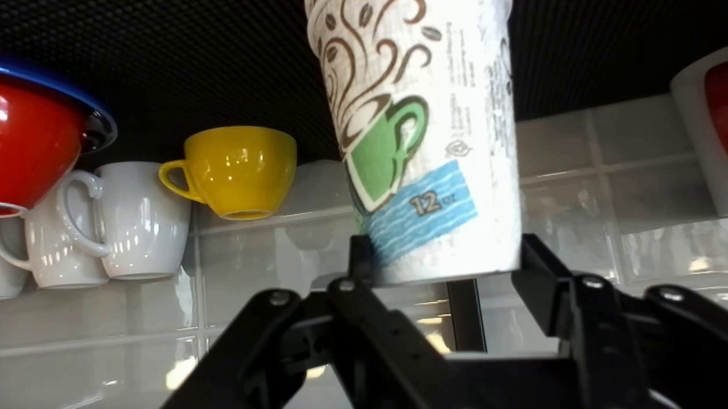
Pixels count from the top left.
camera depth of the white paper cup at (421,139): 6 inches
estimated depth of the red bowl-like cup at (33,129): 8 inches
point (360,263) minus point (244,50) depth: -3 inches
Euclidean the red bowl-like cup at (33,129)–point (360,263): 7 inches
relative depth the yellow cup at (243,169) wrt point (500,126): 7 inches
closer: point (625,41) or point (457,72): point (457,72)
